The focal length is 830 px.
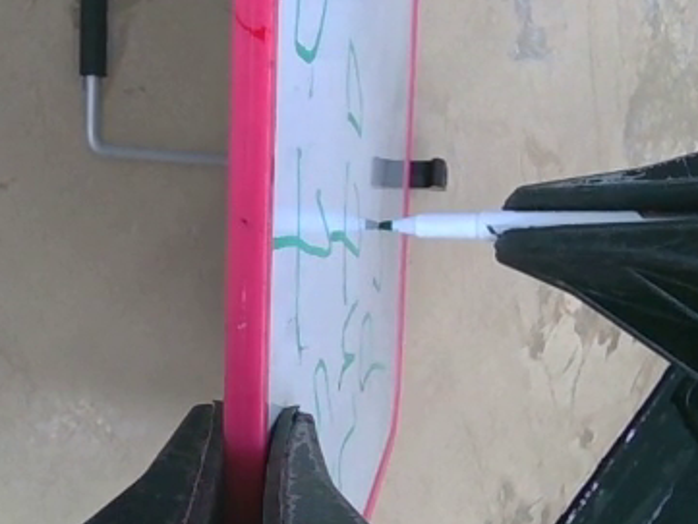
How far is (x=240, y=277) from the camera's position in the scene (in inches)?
4.73

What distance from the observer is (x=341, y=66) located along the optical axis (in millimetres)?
195

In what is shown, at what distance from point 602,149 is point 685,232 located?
0.289 meters

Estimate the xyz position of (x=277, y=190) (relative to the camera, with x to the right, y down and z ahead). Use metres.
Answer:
(-0.011, -0.011, 0.128)

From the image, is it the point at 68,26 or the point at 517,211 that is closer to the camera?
the point at 517,211

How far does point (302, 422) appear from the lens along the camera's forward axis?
0.133m

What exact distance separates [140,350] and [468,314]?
18.9 cm

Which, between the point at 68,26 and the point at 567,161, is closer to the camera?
the point at 68,26

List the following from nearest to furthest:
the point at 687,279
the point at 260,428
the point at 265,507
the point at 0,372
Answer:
the point at 265,507 < the point at 260,428 < the point at 687,279 < the point at 0,372

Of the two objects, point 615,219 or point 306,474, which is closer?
point 306,474

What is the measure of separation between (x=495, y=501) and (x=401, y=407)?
0.099m

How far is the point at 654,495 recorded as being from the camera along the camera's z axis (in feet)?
1.854

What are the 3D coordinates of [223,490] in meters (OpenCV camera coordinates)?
(-0.018, 0.032, 0.115)

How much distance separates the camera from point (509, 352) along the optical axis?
0.476 meters

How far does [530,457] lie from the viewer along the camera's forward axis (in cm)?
49.4

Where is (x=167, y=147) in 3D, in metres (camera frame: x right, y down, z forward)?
(-0.075, -0.047, 0.340)

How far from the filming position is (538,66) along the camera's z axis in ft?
1.546

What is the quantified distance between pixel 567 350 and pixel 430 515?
0.133m

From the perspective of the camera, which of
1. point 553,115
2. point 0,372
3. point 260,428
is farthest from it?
point 553,115

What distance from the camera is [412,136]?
42.1cm

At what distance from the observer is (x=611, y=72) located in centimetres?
50.9

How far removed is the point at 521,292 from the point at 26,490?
28.5 cm

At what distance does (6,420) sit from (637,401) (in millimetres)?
403
